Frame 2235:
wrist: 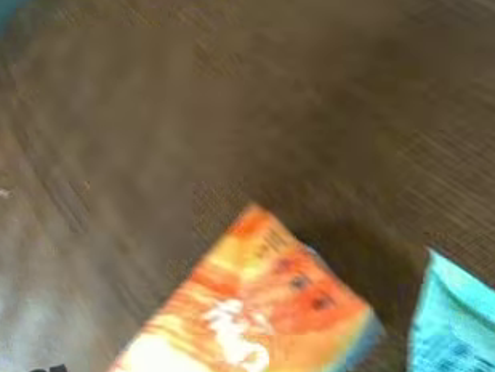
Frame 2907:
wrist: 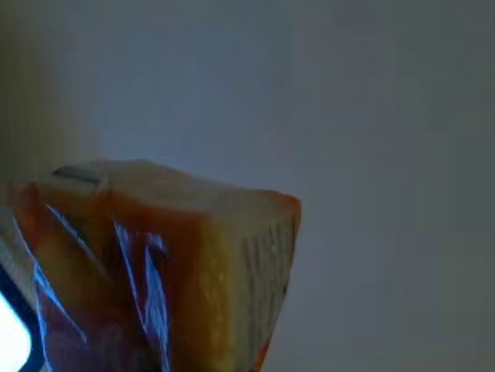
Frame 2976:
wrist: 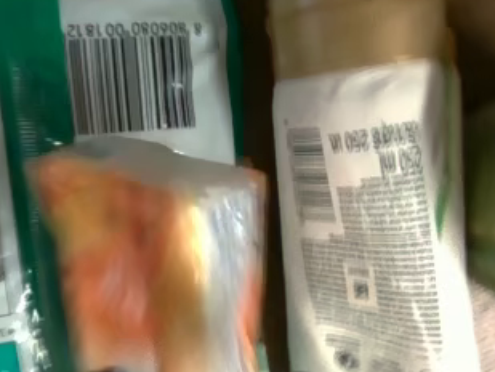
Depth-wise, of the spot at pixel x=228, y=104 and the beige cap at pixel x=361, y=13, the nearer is the beige cap at pixel x=361, y=13.
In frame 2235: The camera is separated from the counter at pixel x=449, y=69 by 18.7 cm.
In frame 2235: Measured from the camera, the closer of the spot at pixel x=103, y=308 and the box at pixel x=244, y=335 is the box at pixel x=244, y=335.
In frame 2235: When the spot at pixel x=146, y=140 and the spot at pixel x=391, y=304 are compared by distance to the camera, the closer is the spot at pixel x=391, y=304.
